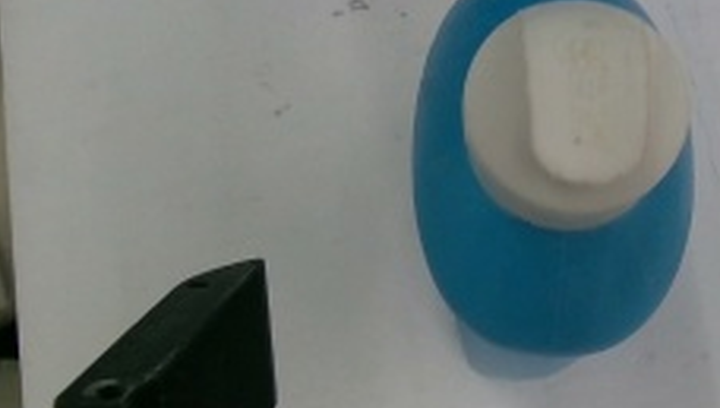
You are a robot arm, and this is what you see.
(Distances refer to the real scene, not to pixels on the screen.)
The distance separating point (528, 169) and point (358, 393) is roughly 198 mm.
In camera coordinates, the bottle at (554, 200) has a depth of 92 mm.
Taking depth into account, point (674, 235) and the bottle at (554, 200) are 38 mm apart.
From the lens, point (576, 393) is about 257 mm away.
The camera's distance to point (358, 393) comes out to 271 mm.
Point (528, 169) lies at roughly 92 mm from the camera.
